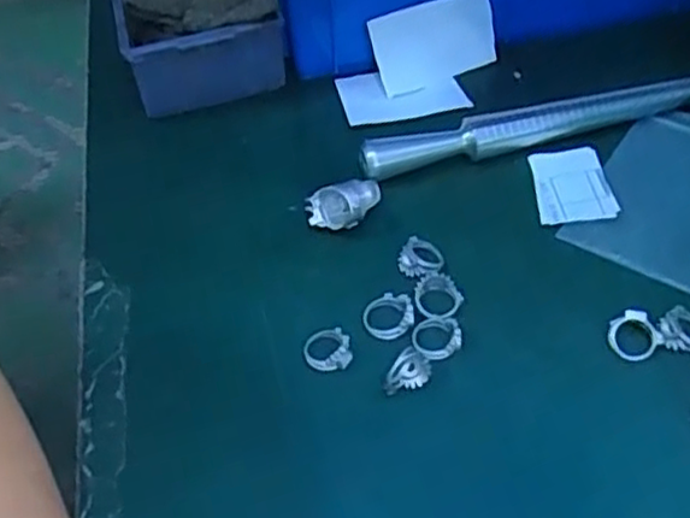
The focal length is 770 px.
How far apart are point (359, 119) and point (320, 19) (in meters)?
0.062

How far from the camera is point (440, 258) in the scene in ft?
1.265

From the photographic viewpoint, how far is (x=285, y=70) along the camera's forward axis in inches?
18.52

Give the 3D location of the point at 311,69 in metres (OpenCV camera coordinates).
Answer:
(-0.021, -0.116, 0.475)

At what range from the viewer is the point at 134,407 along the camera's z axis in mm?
344

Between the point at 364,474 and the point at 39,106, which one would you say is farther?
the point at 39,106

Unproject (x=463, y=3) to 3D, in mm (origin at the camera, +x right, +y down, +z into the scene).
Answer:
(68, -148, 454)

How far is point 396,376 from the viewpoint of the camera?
34.2 centimetres

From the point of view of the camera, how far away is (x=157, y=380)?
1.156ft

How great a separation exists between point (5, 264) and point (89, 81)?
3.407ft

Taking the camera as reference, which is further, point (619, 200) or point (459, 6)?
point (459, 6)

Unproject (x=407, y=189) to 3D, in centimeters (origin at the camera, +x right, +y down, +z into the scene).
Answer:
(3.4, -3.7, 41.9)

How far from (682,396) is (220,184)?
0.257 meters

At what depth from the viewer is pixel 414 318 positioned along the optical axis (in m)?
0.363

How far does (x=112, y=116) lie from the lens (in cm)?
48.9

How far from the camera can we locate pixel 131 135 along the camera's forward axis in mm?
479

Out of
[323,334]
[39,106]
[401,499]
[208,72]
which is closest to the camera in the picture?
[401,499]

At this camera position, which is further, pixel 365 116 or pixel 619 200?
pixel 365 116

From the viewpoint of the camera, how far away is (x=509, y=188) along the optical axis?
0.419m

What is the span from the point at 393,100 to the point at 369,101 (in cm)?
1.4

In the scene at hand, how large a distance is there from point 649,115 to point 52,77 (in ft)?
5.334

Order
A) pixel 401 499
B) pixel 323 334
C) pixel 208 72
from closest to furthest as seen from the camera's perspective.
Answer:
pixel 401 499, pixel 323 334, pixel 208 72

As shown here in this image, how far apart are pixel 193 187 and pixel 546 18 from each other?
0.820 feet
